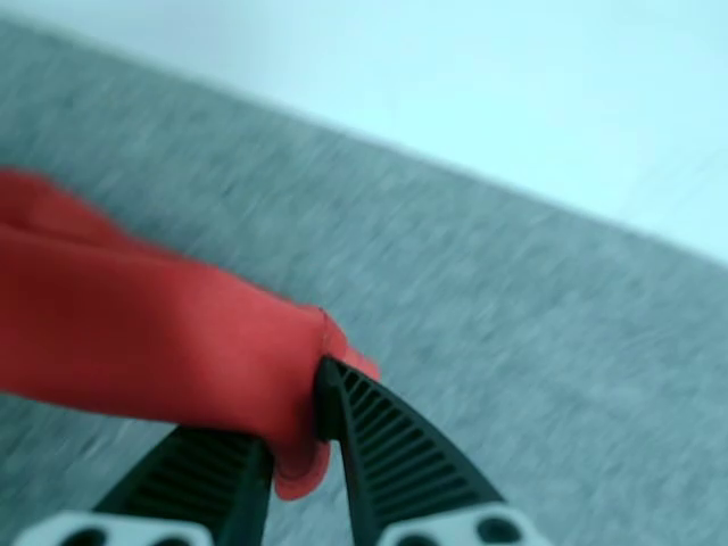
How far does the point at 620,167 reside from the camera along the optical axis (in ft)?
1.29

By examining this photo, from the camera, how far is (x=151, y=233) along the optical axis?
322 mm

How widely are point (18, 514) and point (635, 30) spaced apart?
41.9cm

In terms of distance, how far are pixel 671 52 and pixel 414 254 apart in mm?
199

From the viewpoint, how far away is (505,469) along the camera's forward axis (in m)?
0.31

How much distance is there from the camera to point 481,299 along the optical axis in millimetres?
360

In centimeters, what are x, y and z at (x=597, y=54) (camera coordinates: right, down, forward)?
(14.1, -13.6, 32.0)

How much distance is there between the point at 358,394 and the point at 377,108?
0.31 m

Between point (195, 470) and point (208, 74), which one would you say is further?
point (208, 74)

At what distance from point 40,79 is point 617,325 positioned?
0.44 metres

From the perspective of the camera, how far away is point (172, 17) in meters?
0.36

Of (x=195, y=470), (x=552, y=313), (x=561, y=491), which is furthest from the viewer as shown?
(x=552, y=313)

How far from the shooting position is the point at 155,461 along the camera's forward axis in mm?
89

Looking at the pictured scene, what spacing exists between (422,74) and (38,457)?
321 mm

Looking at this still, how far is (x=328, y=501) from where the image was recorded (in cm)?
28.0

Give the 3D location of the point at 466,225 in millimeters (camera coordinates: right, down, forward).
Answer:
(72, -36, 385)

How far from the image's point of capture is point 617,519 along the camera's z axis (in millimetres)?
316

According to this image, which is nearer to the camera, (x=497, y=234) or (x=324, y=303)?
(x=324, y=303)

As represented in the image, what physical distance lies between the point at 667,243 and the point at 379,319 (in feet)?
0.86

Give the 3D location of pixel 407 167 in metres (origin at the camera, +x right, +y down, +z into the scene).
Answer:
(0.028, -0.082, 0.396)

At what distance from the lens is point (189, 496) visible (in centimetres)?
8.4

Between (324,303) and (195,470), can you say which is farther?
(324,303)

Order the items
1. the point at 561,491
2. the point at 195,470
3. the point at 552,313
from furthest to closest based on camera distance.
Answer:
the point at 552,313
the point at 561,491
the point at 195,470
